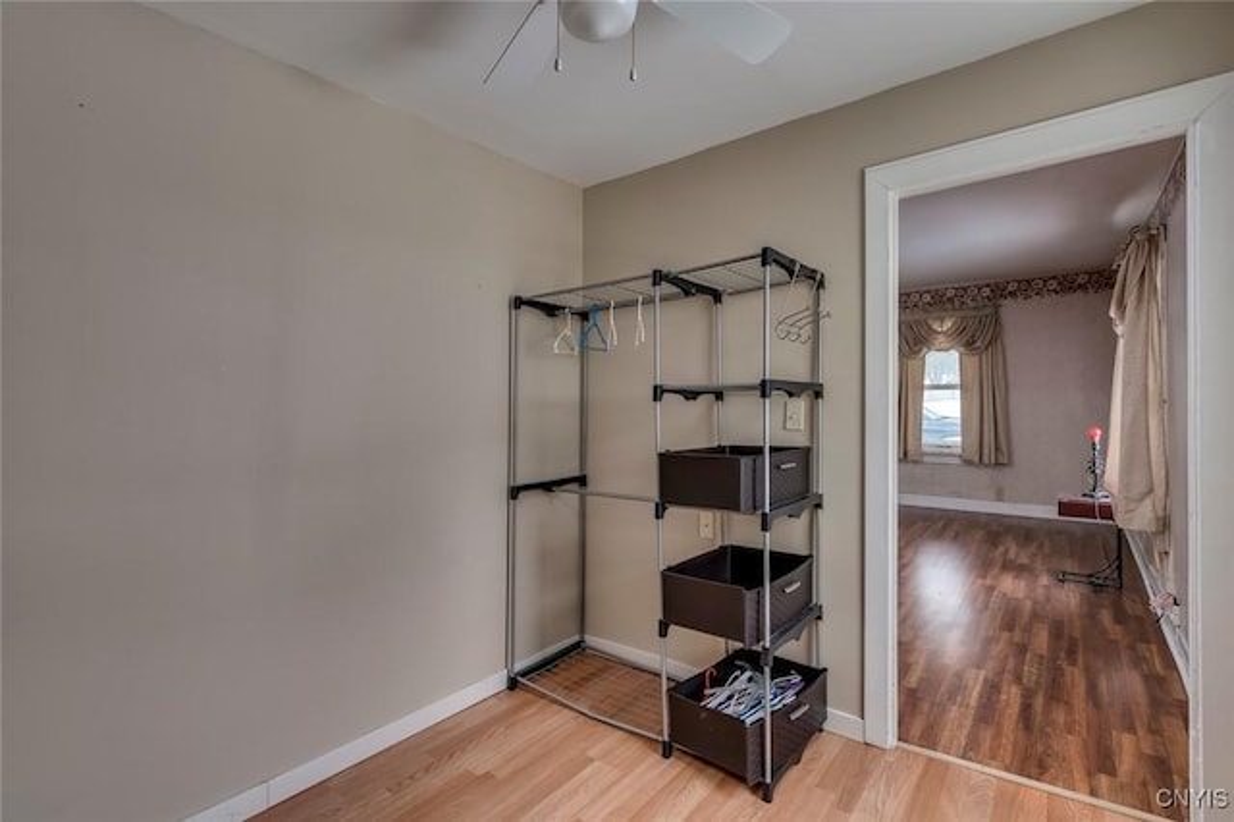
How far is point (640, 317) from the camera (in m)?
2.754
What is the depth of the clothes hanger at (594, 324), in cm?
290.2
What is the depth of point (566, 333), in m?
2.909
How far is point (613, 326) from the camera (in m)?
2.857
